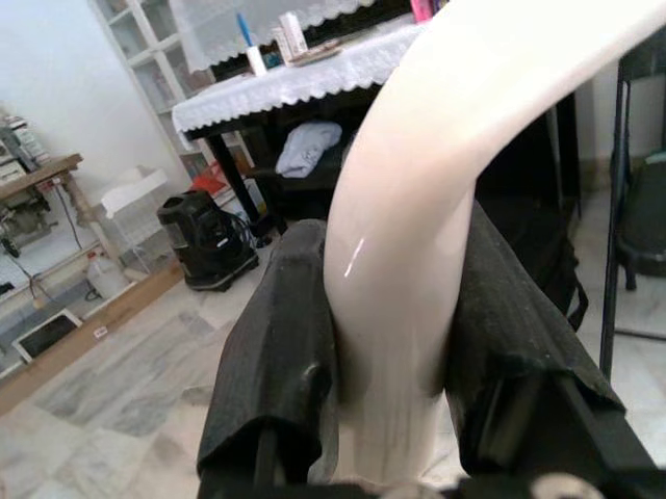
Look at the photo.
Input: What's the extra depth of the spot at pixel (346, 97) beyond the spot at pixel (643, 307)? Tell me briefly.
Output: About 218 mm.
Input: Camera-wise, the spot at pixel (643, 349) or the spot at pixel (363, 284), which is closer? Tell me briefly.
Output: The spot at pixel (363, 284).
Input: what is distance of the spot at pixel (300, 161) to the camera
Tell me briefly.
Output: Around 1280 mm.
Input: What is the Euclidean distance between the spot at pixel (300, 161) and the spot at pixel (363, 284)? Tell me briefly.
Output: Around 1248 mm, point to point.
